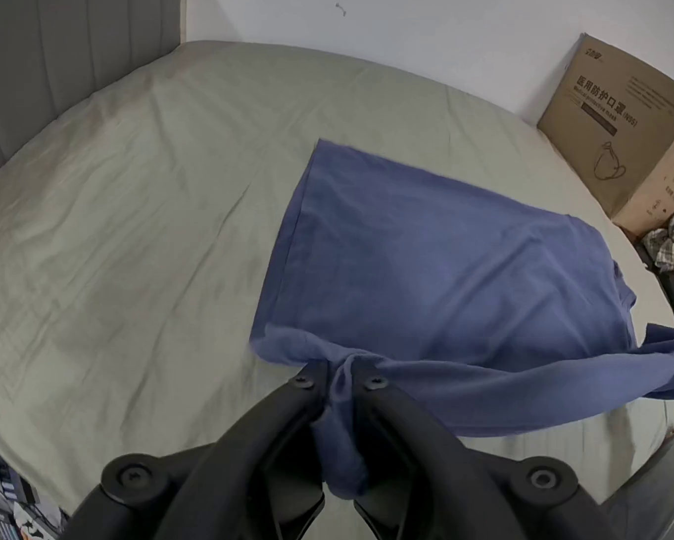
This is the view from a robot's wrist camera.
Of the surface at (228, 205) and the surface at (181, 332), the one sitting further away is the surface at (228, 205).
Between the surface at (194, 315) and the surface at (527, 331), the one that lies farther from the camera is the surface at (527, 331).
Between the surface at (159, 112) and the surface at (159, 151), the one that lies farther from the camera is the surface at (159, 112).
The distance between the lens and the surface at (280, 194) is 32.0 cm.
